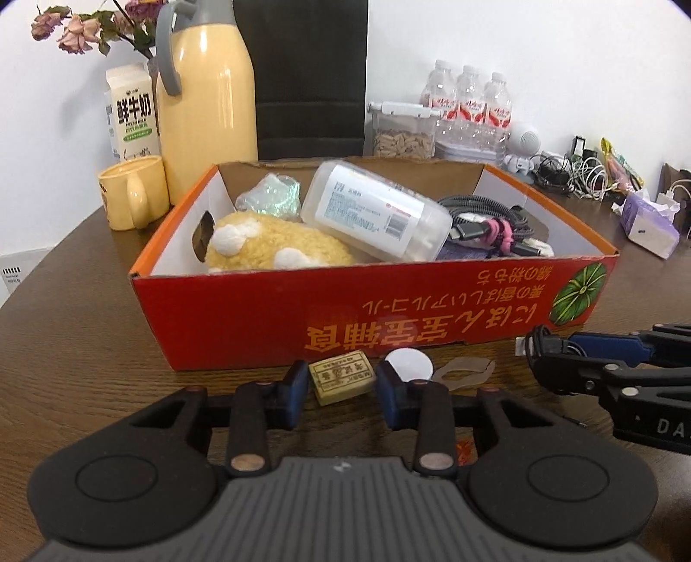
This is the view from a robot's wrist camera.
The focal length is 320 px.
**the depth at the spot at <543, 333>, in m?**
0.167 m

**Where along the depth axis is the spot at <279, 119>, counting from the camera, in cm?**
46.7 cm

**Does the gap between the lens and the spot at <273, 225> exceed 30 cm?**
No

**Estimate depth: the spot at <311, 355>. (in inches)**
7.2 in

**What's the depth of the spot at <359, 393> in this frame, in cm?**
16.9 cm

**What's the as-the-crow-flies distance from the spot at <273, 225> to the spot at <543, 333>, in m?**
0.178 m

